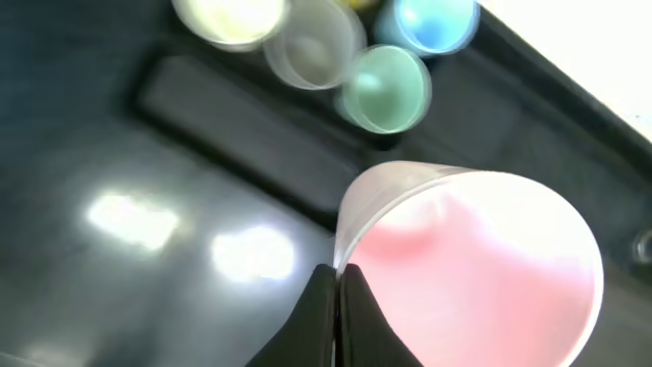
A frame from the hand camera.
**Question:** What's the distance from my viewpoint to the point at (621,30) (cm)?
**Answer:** around 33.0cm

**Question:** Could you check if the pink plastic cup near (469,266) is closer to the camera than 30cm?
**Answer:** yep

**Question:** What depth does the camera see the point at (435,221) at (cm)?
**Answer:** around 15.4cm

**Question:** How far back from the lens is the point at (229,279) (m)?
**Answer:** around 0.378m

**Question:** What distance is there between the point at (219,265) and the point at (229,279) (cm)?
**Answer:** around 2.1cm

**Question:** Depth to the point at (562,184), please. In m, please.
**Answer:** around 0.464m

